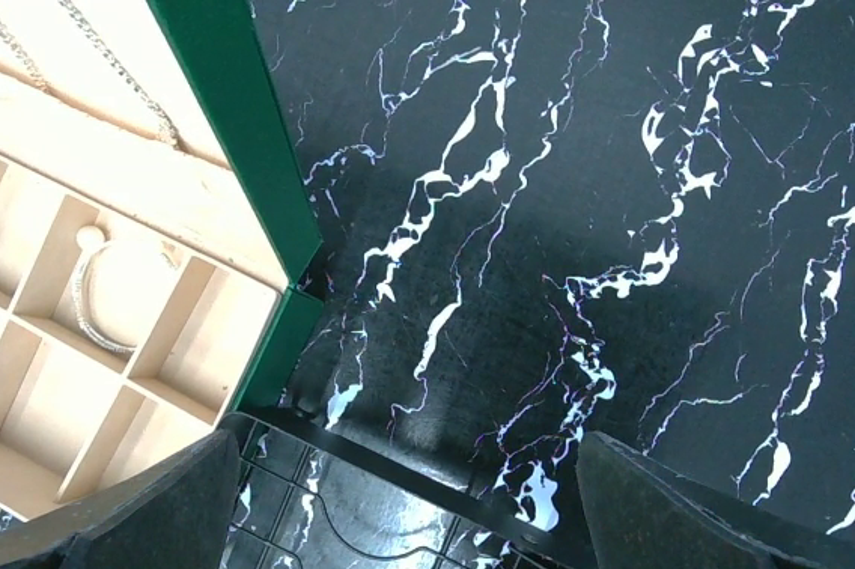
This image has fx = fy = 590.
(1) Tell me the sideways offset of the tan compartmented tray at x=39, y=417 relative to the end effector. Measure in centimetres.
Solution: The TCP must translate sideways to align with the tan compartmented tray, by 22.8 cm left.
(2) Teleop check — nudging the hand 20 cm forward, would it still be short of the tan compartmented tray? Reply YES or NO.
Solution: NO.
